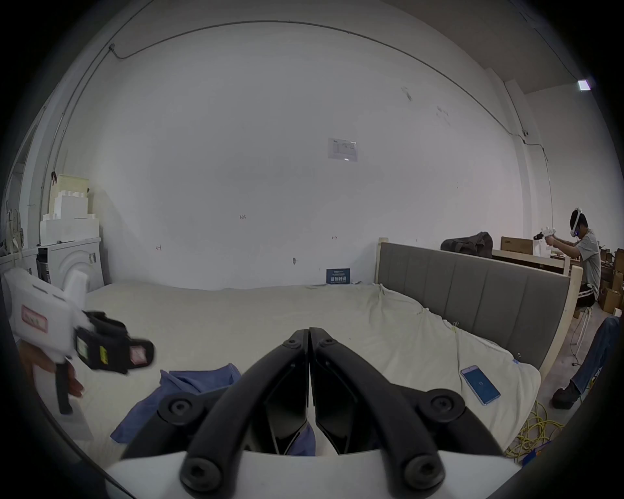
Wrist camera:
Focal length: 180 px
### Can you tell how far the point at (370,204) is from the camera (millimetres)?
roughly 1269 mm

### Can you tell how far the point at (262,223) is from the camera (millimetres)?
roughly 1137 mm

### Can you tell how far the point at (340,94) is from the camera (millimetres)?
roughly 1114 mm

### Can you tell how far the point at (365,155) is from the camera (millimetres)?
roughly 1220 mm

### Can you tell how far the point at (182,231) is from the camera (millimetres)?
roughly 1030 mm

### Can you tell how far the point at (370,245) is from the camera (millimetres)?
roughly 1303 mm

